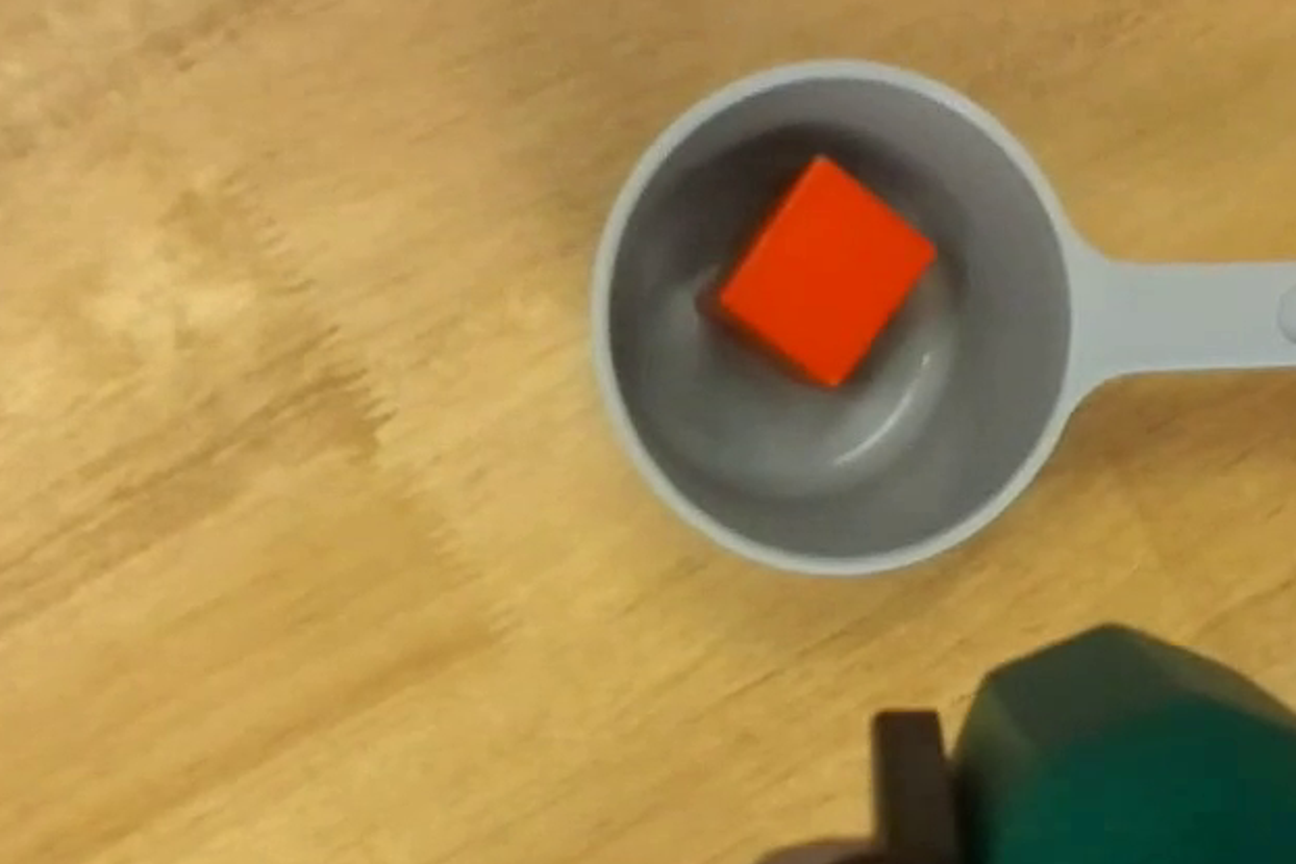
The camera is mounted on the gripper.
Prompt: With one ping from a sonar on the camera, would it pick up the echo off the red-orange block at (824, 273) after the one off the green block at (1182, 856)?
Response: yes

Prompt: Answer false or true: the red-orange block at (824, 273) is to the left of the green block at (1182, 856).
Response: true

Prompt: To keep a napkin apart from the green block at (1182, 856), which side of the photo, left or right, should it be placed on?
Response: left

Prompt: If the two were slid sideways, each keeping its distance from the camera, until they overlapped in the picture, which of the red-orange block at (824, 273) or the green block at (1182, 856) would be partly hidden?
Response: the red-orange block

